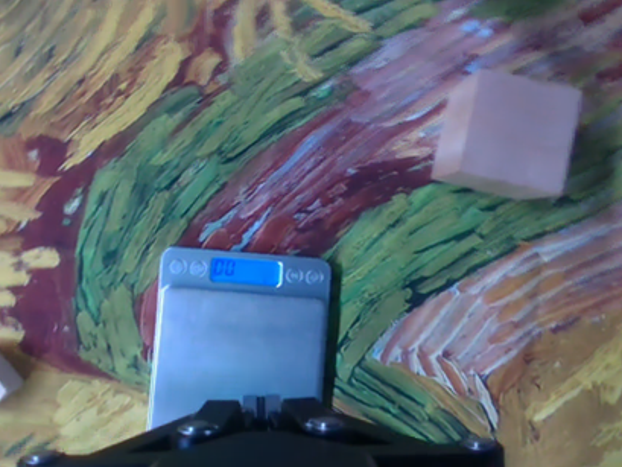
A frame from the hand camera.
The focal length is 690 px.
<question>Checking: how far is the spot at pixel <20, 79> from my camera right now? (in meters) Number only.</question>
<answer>0.42</answer>
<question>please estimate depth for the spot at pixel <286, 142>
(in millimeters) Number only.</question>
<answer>433</answer>
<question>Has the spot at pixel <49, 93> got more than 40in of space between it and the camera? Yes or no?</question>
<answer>no</answer>
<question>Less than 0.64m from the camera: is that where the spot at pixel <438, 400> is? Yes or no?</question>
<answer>yes</answer>
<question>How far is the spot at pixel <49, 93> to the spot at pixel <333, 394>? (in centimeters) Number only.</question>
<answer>26</answer>
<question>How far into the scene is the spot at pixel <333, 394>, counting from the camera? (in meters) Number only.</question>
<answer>0.43</answer>
